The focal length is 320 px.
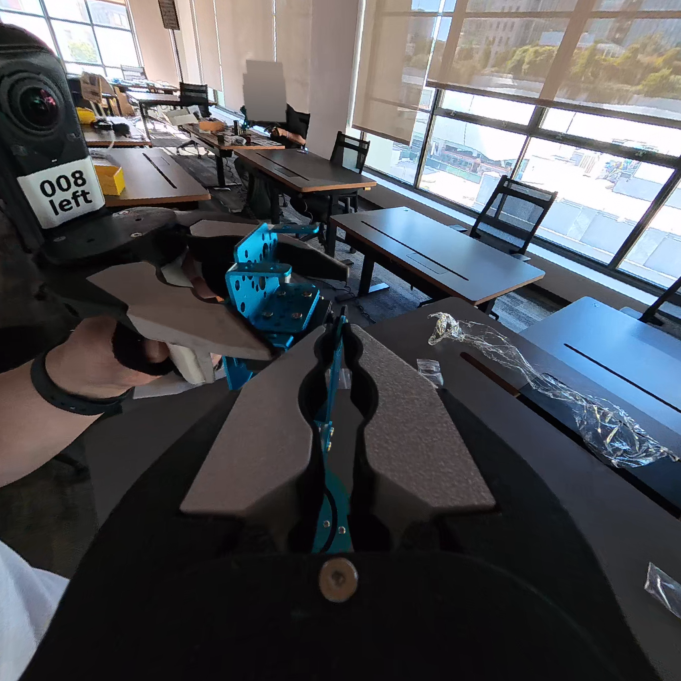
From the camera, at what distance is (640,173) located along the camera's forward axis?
8.623 ft

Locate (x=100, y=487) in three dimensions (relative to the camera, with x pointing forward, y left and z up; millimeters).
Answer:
(359, 271, -167)

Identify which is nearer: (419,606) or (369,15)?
(419,606)

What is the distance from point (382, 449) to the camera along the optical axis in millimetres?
75

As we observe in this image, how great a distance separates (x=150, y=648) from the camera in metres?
0.042

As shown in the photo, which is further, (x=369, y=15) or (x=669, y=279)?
(x=369, y=15)

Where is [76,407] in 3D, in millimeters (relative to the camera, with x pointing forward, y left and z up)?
(250, 205, -53)

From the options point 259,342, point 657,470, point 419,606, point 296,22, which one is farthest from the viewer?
point 296,22

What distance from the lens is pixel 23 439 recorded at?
0.270 meters

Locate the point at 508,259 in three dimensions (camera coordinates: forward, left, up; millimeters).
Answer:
(2064, -1065, 507)

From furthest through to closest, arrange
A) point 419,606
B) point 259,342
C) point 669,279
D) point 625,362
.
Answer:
point 669,279 → point 625,362 → point 259,342 → point 419,606

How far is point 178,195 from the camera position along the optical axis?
2.000 m

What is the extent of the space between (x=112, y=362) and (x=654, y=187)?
374.8cm

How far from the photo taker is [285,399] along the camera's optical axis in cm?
9.1

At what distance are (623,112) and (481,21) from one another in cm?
161.7

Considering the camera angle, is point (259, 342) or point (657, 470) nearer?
point (259, 342)

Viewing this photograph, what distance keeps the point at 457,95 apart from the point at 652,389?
3696 mm

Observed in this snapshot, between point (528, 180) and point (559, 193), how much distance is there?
345 mm

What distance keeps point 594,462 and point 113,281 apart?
0.597 meters

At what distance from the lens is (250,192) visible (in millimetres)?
3708

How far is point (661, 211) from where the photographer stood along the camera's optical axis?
2.585m

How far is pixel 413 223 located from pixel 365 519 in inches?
91.65

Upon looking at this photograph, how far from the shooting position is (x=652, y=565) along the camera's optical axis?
13.92 inches
